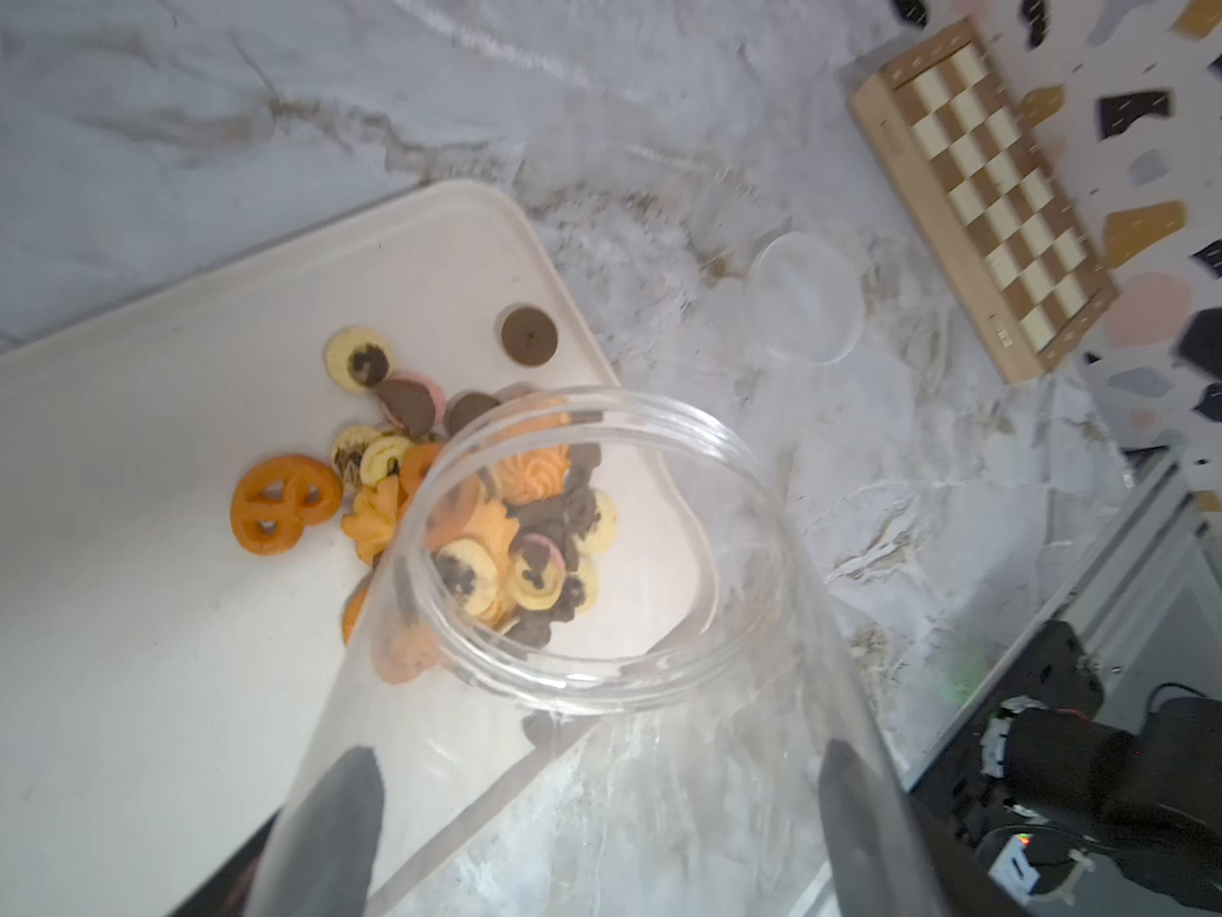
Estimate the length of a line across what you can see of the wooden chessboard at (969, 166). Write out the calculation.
Physical size ≈ 23.6 cm
Opposite edges: (904, 52), (1072, 347)
Apparent size = √((1072 − 904)² + (347 − 52)²) = 339 px
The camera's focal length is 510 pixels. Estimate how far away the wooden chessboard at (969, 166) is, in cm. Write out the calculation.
Distance from the camera = focal length × physical size ÷ apparent size = 510 × 23.6 ÷ 339 = 35.5 cm
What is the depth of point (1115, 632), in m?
0.407
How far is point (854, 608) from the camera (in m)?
0.335
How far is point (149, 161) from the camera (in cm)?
23.8
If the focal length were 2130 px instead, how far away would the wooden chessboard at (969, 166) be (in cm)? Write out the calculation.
Distance from the camera = focal length × physical size ÷ apparent size = 2130 × 23.6 ÷ 339 = 148.3 cm
